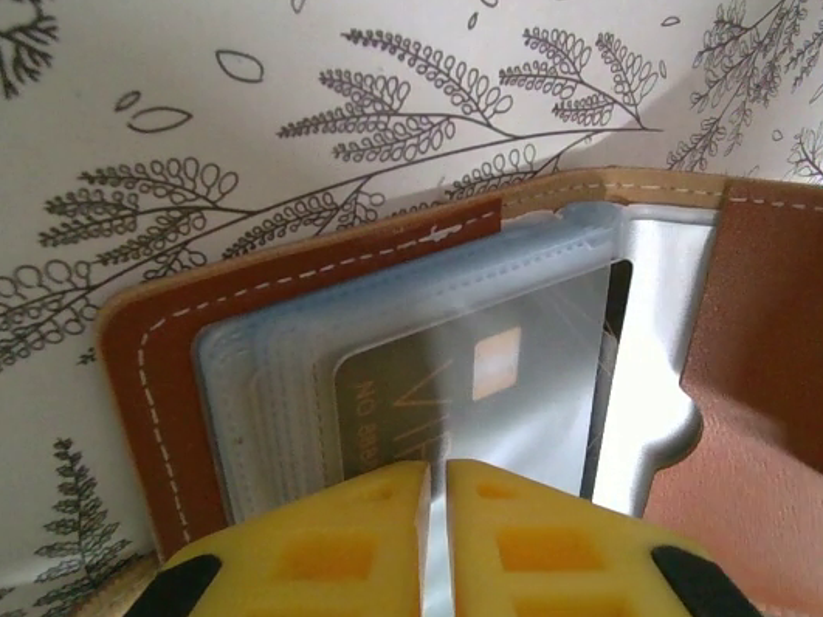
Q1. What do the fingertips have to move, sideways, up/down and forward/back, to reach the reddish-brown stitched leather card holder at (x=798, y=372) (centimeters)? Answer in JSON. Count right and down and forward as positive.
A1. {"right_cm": 6.4, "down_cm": -0.9, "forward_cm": 1.8}

